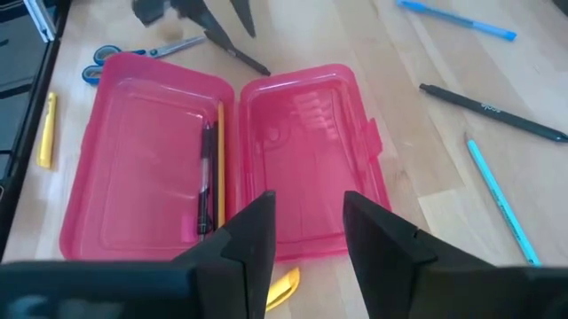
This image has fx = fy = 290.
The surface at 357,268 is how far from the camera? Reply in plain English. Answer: Along the camera's viewing axis, the surface at 357,268 is 8.9 centimetres out.
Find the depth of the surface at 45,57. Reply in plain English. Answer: The distance between the lens and the surface at 45,57 is 48.4 centimetres.
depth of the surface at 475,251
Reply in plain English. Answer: The camera sees the surface at 475,251 at a depth of 24.5 centimetres.
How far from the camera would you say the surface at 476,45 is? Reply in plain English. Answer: Along the camera's viewing axis, the surface at 476,45 is 33.8 centimetres out.
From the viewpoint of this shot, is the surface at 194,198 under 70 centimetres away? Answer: Yes
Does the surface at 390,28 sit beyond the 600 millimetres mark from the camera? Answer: No
